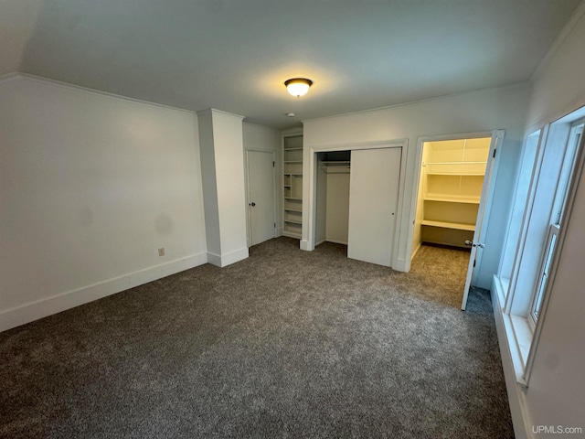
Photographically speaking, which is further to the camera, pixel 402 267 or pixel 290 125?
pixel 290 125

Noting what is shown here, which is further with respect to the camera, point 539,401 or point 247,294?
point 247,294

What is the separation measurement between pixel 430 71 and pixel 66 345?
4.12m

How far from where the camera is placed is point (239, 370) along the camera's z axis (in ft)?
6.00

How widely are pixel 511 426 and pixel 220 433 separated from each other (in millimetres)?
1732

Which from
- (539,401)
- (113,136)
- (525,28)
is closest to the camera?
(539,401)

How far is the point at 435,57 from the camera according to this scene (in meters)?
1.91

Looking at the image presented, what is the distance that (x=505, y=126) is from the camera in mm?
2650

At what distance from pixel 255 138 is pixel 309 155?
1212 millimetres

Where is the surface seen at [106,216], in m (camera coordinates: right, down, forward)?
(-2.25, -0.04, 2.86)

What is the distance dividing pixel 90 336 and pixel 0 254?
3.74ft

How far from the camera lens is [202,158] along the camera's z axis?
369 centimetres

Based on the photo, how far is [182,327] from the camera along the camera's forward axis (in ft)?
7.67

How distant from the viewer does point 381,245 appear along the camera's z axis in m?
3.80

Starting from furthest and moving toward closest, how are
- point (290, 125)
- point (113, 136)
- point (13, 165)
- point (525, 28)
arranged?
point (290, 125) → point (113, 136) → point (13, 165) → point (525, 28)

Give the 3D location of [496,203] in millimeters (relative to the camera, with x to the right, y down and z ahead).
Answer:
(2458, -192, 2836)

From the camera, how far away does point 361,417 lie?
1.47 meters

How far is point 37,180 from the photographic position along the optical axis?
235 centimetres

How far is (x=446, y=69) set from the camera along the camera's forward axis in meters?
2.14

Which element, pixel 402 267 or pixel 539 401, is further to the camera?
pixel 402 267

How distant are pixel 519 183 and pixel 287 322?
2.82 meters

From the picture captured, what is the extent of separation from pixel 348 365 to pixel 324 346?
10.4 inches

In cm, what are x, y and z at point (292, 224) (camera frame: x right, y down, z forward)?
(1, 12, 555)
